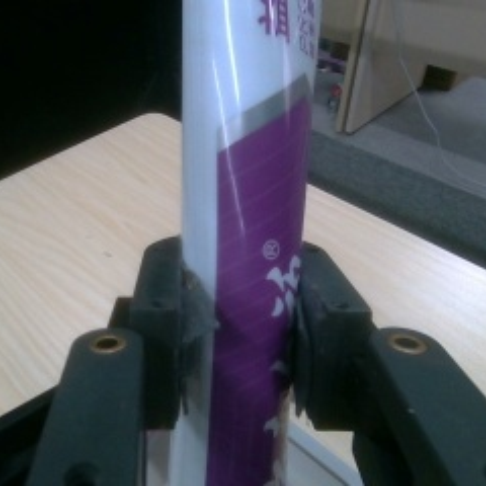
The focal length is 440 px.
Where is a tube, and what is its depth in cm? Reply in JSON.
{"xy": [252, 37], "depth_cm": 7.2}
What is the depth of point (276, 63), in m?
0.073
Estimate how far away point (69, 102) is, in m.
0.674
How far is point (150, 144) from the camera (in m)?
0.524
